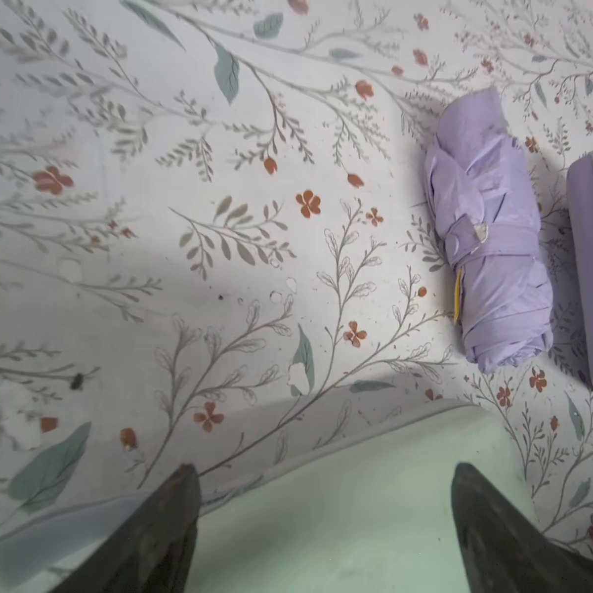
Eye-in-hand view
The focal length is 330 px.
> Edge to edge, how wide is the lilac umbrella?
approximately 5.6 cm
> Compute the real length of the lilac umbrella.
approximately 14.9 cm
